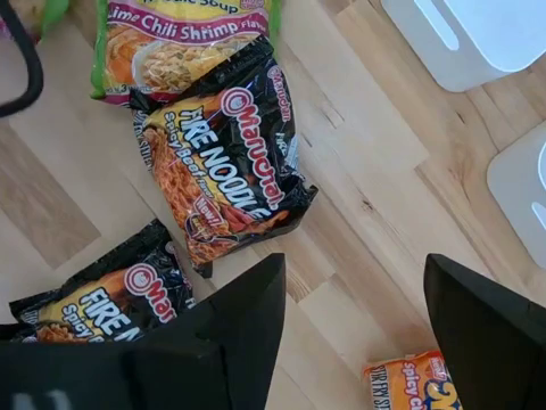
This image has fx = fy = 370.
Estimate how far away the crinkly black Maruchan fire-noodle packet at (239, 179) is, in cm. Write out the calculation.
Actual size ≈ 12.6 cm
Edge pixels: (198, 81), (265, 238)
Size in the image = √((265 − 198)² + (238 − 81)²) = 171 px
Depth = focal length × actual size / size in the image = 370 × 12.6 / 171 = 27.3 cm
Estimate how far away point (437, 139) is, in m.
0.336
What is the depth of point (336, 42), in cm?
32.3
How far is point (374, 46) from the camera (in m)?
0.328
